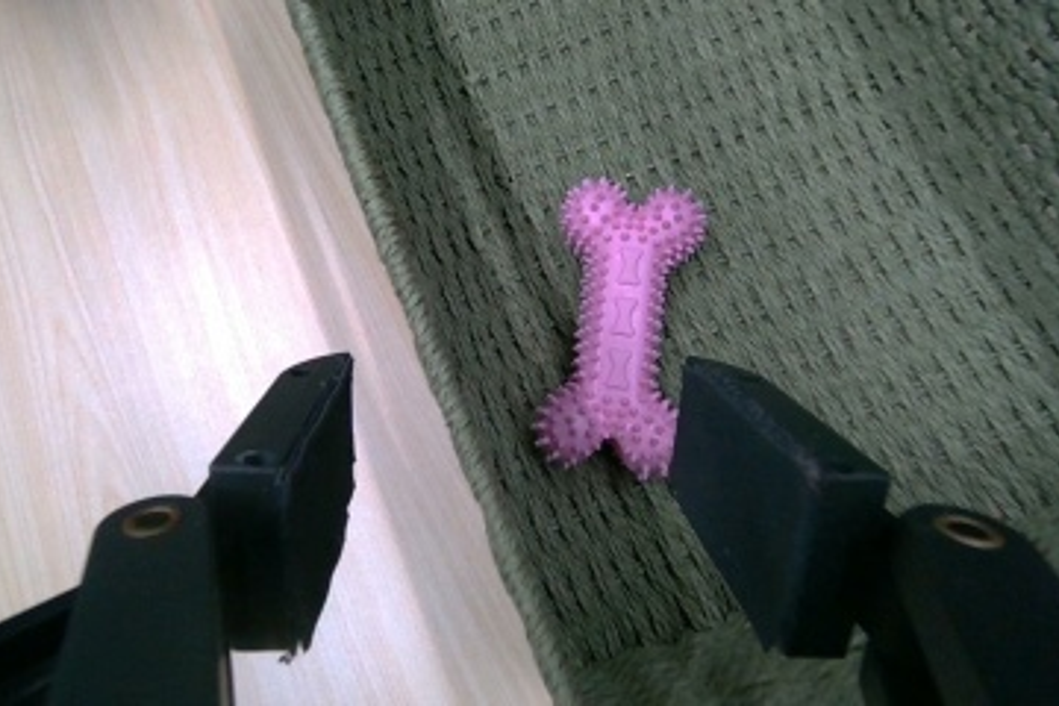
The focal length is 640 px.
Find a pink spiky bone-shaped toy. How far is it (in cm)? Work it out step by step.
Location: (622, 330)
Edge pixels: (599, 447), (636, 203)
Size in pixels = sqrt((636 - 599)**2 + (447 - 203)**2) = 247 px
True size ~ 9.8 cm
Distance from the camera = focal length * true size / size in pixels = 640 * 9.8 / 247 = 25.4 cm
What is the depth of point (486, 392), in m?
0.273
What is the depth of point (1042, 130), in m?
0.258
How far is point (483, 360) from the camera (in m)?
0.275
